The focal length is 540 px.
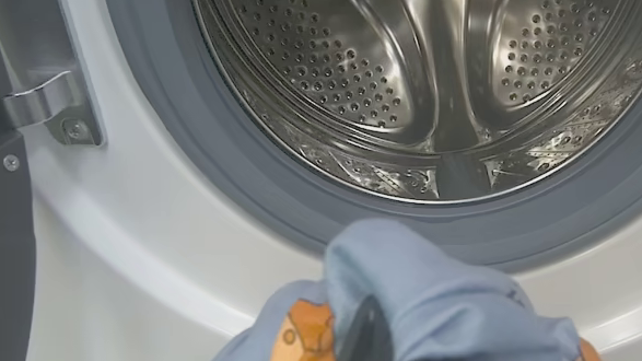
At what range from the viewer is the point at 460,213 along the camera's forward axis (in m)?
0.337

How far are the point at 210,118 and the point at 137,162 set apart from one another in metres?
0.049

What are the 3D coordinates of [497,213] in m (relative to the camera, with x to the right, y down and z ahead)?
(0.108, 0.021, 0.324)

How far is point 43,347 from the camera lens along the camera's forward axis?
0.366m

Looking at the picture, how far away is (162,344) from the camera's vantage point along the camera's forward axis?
1.158 ft

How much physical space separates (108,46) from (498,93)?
406 mm

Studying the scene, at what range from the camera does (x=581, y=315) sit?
33.0 cm

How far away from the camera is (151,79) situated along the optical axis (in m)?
0.276

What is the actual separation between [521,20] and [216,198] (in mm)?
380

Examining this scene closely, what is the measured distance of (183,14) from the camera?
0.906ft

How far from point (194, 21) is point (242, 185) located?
8.7 centimetres

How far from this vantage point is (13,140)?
0.825 feet

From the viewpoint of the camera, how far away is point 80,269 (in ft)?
1.066

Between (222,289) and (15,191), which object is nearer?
(15,191)

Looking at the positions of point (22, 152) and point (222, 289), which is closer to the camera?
point (22, 152)

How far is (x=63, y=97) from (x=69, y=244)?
0.085 m

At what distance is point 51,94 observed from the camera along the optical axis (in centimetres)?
26.9

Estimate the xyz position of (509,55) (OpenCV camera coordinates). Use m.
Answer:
(0.194, -0.131, 0.547)

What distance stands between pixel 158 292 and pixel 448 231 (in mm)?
176

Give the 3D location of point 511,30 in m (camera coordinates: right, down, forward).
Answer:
(0.192, -0.153, 0.534)
